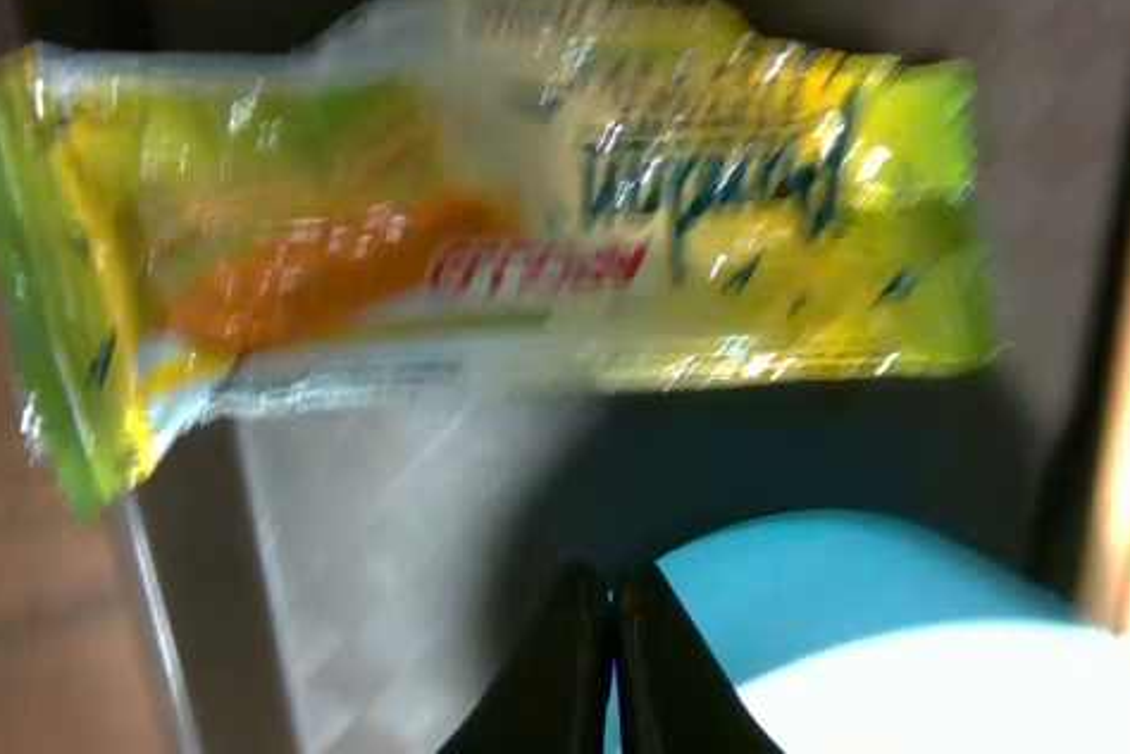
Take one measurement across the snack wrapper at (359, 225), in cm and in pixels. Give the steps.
Actual span: about 13.3 cm
Opposite edges: (5, 282), (968, 129)
Span in pixels = sqrt((968 - 5)^2 + (282 - 129)^2) = 975 px
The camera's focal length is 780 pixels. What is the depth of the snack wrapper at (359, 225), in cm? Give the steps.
Depth = focal length * actual span / span in pixels = 780 * 13.3 / 975 = 10.6 cm
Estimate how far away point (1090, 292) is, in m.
0.139
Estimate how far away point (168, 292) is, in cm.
9.8
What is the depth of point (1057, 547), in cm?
15.6
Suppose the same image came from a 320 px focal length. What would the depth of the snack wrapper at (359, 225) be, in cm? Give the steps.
Depth = focal length * actual span / span in pixels = 320 * 13.3 / 975 = 4.4 cm
